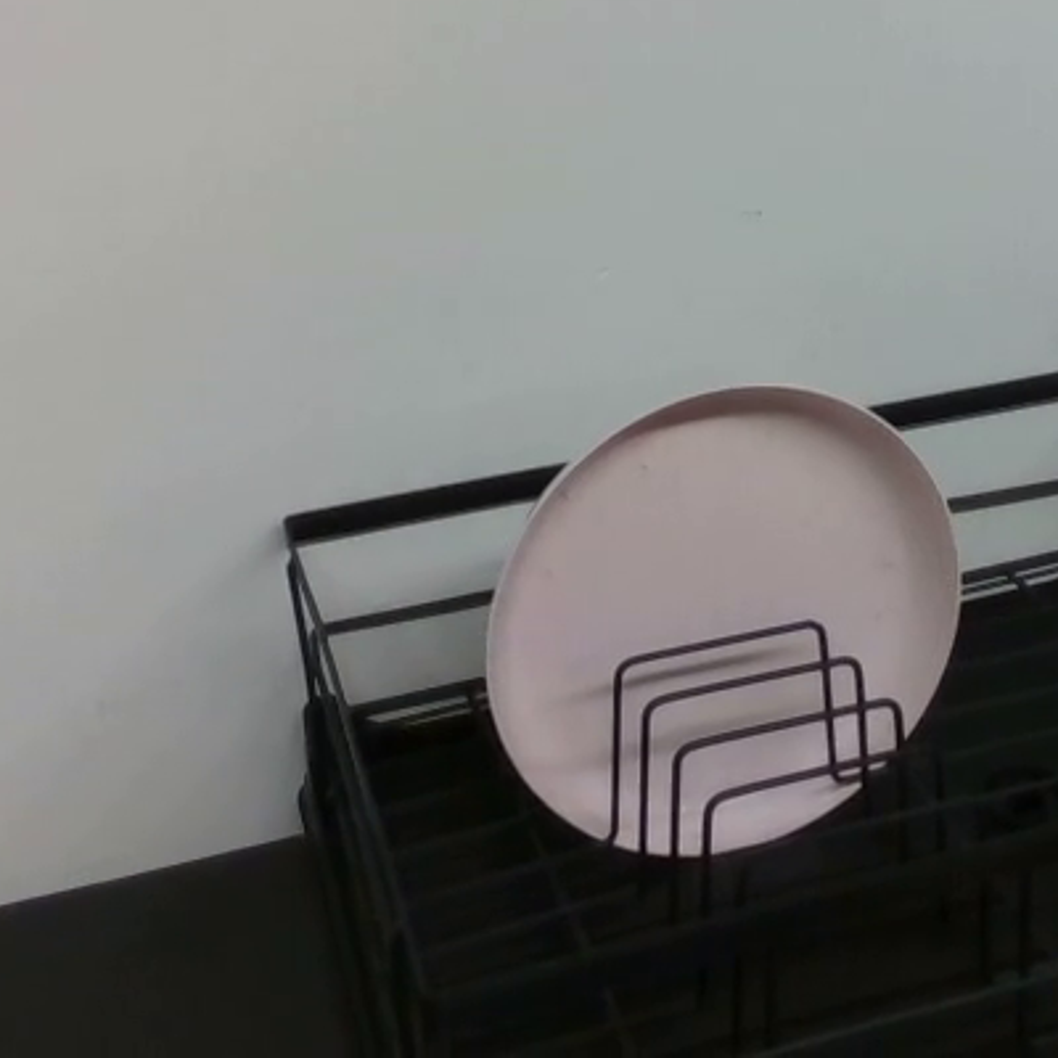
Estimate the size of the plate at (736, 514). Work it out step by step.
Real span ≈ 20.1 cm
Opposite edges: (500, 732), (945, 510)
Span in the image = √((945 − 500)² + (732 − 510)²) = 497 px
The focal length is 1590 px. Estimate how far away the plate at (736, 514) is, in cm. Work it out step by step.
Distance from the camera = focal length × real span ÷ span in the image = 1590 × 20.1 ÷ 497 = 64.3 cm
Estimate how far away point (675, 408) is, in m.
0.61
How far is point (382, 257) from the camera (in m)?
0.65
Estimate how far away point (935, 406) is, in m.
0.76
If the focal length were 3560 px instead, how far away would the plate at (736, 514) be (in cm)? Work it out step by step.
Distance from the camera = focal length × real span ÷ span in the image = 3560 × 20.1 ÷ 497 = 144.0 cm
